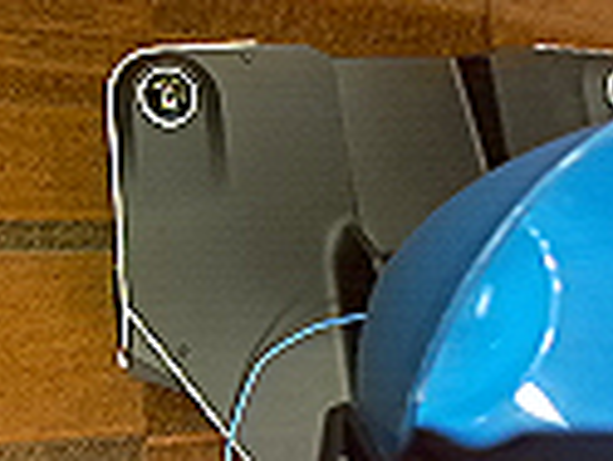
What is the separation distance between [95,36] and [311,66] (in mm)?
396

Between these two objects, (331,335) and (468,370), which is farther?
(331,335)

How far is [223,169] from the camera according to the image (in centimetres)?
41.5

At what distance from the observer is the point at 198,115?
1.372 ft

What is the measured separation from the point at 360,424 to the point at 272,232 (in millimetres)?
310

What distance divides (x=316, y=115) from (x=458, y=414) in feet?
1.129

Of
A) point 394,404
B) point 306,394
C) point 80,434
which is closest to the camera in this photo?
point 394,404

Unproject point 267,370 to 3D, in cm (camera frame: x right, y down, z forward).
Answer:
(-3.4, 12.1, 38.3)

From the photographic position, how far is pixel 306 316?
1.329 feet

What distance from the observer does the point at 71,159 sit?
643mm

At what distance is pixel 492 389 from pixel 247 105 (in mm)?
342

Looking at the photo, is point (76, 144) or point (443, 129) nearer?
point (443, 129)

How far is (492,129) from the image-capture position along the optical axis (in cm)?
53.0

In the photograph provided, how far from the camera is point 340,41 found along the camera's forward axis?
0.777m

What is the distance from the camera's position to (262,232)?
0.413m

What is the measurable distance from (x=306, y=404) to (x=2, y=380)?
1.637 ft

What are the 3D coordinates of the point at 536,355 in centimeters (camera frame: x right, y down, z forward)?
(9.3, 5.0, 18.5)

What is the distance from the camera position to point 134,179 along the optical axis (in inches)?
15.47

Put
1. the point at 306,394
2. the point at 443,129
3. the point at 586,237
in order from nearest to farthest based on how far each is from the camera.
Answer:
the point at 586,237, the point at 306,394, the point at 443,129

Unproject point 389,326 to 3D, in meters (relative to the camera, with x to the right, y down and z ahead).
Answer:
(0.022, 0.025, 0.118)

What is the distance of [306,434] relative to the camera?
1.224 ft

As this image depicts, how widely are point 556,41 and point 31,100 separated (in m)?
0.955

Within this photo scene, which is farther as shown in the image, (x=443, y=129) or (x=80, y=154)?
(x=80, y=154)
